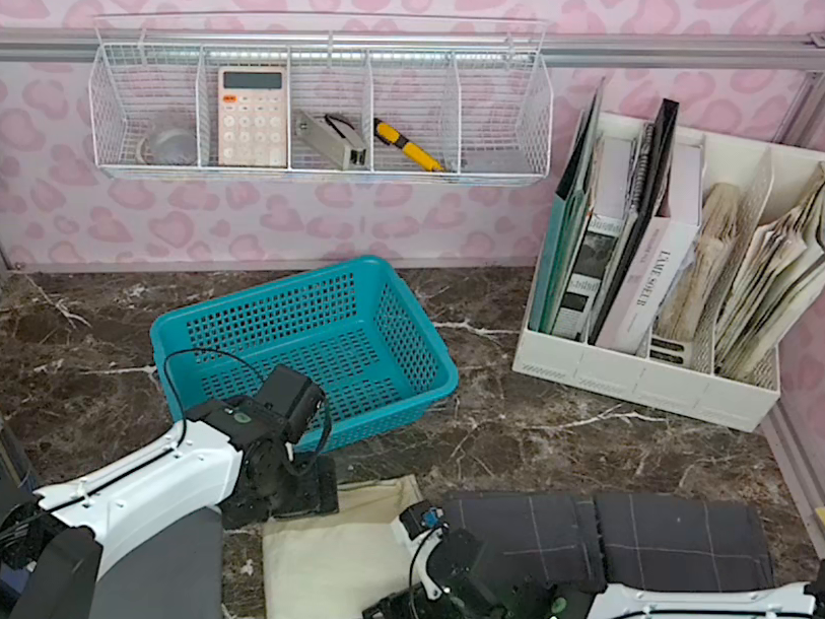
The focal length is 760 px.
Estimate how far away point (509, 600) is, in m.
0.662
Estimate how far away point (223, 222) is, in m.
1.214
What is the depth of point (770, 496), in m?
0.967
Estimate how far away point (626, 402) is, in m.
1.056
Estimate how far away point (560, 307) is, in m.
1.065
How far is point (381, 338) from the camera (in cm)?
111.8
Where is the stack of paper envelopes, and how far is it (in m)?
(773, 275), 0.940 m
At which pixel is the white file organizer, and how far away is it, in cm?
(678, 265), 94.8 cm
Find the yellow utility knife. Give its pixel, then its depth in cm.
(422, 159), 98.8 cm
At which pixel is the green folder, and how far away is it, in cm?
(567, 218), 89.3 cm
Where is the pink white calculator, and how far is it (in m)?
(252, 134), 0.968 m
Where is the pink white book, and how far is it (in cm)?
(636, 308), 101.0 cm
